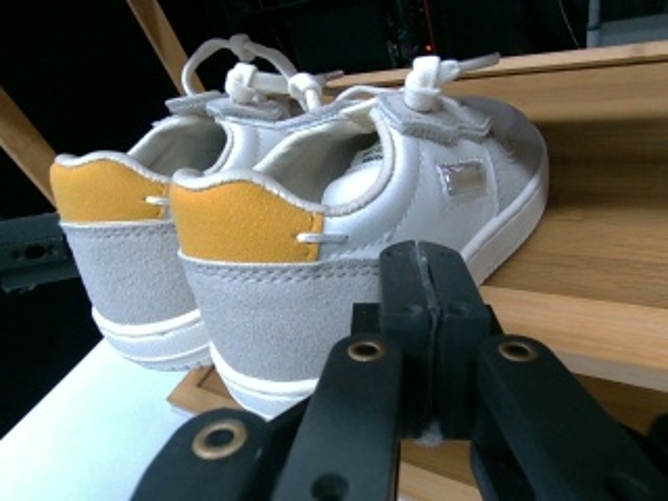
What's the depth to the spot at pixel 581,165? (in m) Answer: Maybe 0.183 m.
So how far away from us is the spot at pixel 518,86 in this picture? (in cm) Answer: Its depth is about 25.7 cm.
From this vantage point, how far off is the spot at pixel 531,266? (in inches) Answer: Somewhere near 5.9 in.
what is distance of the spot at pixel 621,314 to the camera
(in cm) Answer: 11.9 cm or so.
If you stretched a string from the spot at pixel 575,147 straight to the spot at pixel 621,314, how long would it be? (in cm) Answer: Straight line: 10.4 cm.
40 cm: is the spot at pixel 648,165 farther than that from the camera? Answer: no
